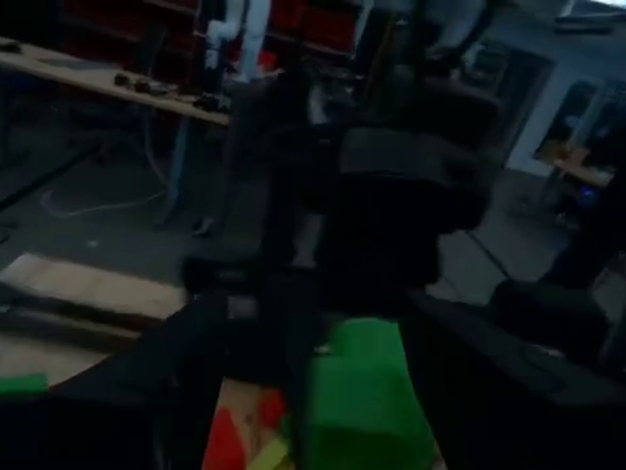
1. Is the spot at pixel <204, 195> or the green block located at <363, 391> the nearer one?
It looks like the green block located at <363, 391> is nearer.
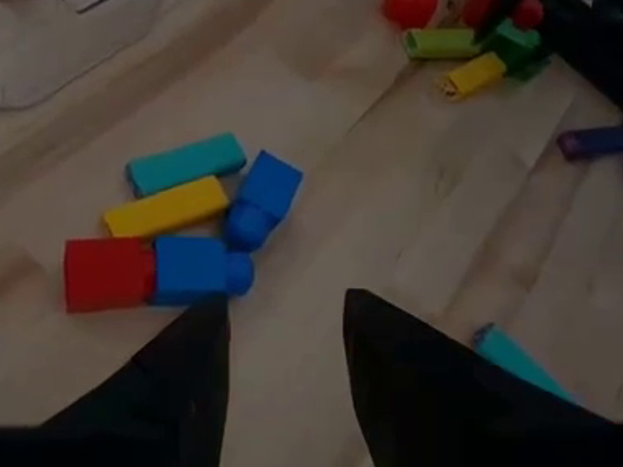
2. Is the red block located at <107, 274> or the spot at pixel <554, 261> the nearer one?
It looks like the red block located at <107, 274> is nearer.
